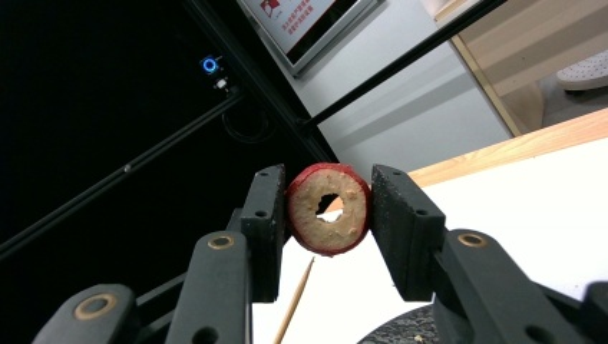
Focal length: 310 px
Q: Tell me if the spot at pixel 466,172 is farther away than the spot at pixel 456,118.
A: No
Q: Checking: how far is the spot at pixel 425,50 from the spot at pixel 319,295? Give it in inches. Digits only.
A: 34.9
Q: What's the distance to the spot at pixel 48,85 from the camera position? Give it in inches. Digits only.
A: 41.4
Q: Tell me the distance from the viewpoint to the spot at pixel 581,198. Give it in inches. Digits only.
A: 9.2
